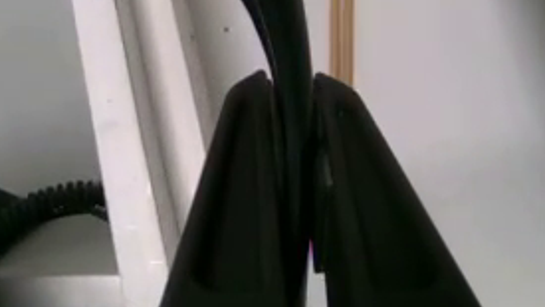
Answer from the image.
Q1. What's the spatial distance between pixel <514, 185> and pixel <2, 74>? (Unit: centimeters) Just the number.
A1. 65

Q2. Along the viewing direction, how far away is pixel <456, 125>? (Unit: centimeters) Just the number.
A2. 40

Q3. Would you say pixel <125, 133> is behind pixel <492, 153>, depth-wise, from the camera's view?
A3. No.

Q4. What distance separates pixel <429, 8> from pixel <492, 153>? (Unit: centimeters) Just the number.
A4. 10

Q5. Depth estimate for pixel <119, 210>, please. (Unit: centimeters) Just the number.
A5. 24

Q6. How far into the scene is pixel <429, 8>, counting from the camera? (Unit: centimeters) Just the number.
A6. 42

